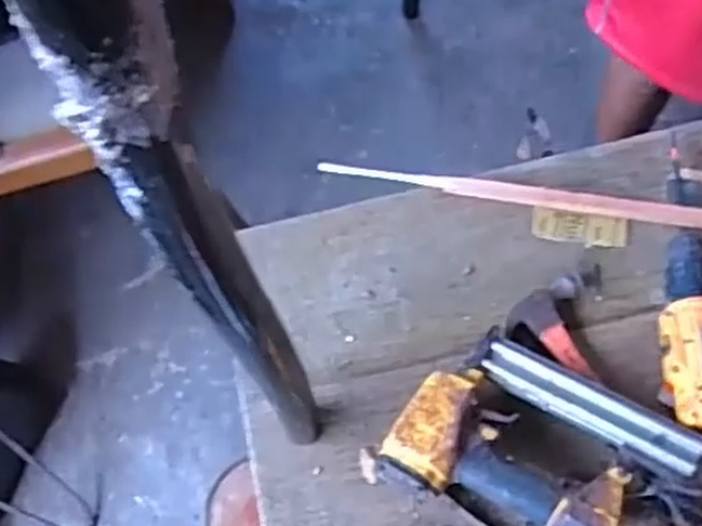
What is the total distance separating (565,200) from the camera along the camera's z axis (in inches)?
32.91

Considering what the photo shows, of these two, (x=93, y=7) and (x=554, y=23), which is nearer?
(x=93, y=7)

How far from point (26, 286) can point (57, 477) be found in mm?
325

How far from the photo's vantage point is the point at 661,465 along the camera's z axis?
2.235ft

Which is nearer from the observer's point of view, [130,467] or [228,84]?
[130,467]

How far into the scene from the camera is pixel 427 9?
1647 millimetres

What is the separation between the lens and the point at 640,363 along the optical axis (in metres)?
0.772

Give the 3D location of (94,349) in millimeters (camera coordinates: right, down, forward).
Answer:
(-430, 145, 1393)

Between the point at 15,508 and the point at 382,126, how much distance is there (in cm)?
88.4

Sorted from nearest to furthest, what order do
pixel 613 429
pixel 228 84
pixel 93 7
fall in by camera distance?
pixel 93 7 < pixel 613 429 < pixel 228 84

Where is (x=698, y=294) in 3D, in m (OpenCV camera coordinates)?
(0.307, 0.030, 0.749)

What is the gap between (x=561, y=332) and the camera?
2.519 ft

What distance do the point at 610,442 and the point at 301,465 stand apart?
272 millimetres

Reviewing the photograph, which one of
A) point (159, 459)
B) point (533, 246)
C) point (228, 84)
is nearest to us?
point (533, 246)

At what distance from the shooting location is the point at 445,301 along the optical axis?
81.7 cm

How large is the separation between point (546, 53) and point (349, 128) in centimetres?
37.5

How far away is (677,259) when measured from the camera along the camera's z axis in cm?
77.4

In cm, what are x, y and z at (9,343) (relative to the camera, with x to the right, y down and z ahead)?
(-56.3, 13.4, 136.9)

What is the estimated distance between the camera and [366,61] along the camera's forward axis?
1.591 metres

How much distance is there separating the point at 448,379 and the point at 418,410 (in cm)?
4.0

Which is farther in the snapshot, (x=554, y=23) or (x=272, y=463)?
(x=554, y=23)

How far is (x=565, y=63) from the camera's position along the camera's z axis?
5.032 feet

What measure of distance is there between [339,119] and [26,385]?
71.0cm
